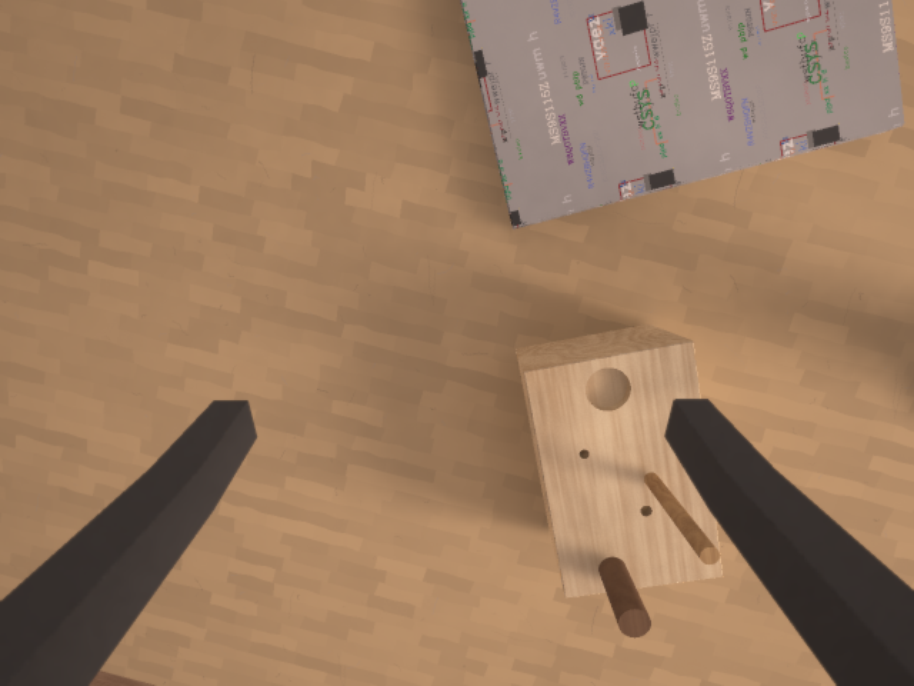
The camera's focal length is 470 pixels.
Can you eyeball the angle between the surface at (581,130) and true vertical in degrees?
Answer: 90 degrees
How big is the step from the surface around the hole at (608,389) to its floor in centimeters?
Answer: 0.7 cm
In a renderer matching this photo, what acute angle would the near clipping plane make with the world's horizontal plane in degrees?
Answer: 10 degrees
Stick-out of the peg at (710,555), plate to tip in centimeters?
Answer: 6.6 cm
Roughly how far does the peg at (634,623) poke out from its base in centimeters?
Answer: 3.9 cm
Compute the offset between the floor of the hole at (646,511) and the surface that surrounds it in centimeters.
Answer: 0.7 cm
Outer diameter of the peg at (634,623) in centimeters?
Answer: 1.5 cm
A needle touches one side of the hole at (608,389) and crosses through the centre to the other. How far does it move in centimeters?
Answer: 2.3 cm
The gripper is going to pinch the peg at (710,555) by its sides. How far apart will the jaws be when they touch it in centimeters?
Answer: 0.8 cm
